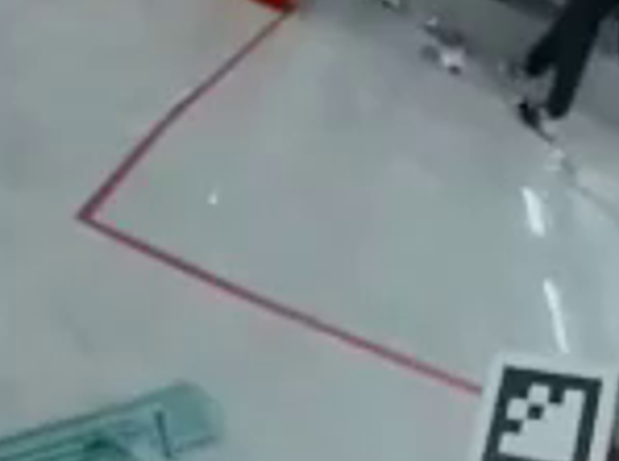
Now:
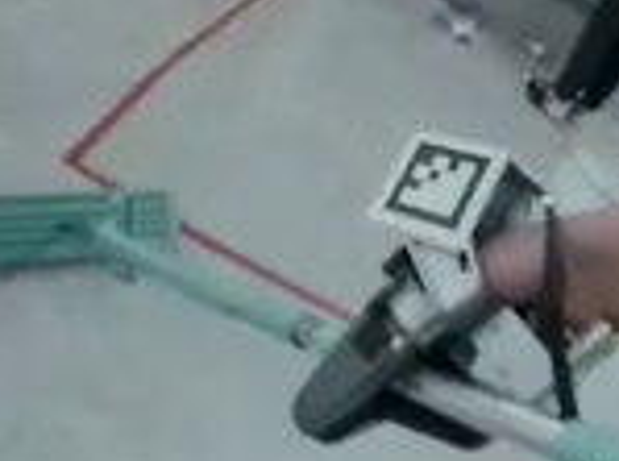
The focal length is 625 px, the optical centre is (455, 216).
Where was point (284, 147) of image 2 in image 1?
[285, 188]
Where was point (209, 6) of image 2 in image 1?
[204, 62]
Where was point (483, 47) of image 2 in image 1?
[473, 74]
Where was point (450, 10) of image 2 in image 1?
[438, 42]
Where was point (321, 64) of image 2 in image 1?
[315, 107]
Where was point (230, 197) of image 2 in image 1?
[237, 238]
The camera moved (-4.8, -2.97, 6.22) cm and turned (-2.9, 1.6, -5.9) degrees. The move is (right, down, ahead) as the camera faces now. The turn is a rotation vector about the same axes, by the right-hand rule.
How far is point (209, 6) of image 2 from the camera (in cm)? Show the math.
In image 1: (204, 62)
Lens distortion: too large to triangulate
Depth ~ 158.1 cm
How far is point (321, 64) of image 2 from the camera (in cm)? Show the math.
In image 1: (315, 107)
Lens distortion: small
Corrected for the turn = (315, 107) rotated by (2.9, -1.6, 5.9) degrees = (309, 58)
Disparity in x = 309 - 321 = -12 px
Pixels from centre = 309 - 455 = -146 px
Depth = (focal length * move right - pixels from centre * move ahead) / disparity = (625 * (-4.8) - (-146) * 6.22) / (-12) = (-3000 - (-908.12)) / (-12) = -2091.88 / (-12) = 174.3 cm
